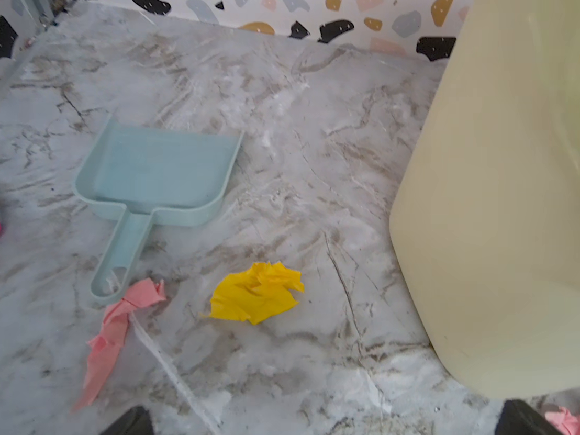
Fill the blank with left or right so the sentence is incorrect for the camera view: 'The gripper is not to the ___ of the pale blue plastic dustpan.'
right
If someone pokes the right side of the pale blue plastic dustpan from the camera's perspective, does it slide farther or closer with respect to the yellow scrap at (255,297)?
farther
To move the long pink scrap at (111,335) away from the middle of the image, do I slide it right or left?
left
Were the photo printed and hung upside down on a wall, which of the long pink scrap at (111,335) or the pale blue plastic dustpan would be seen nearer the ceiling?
the long pink scrap
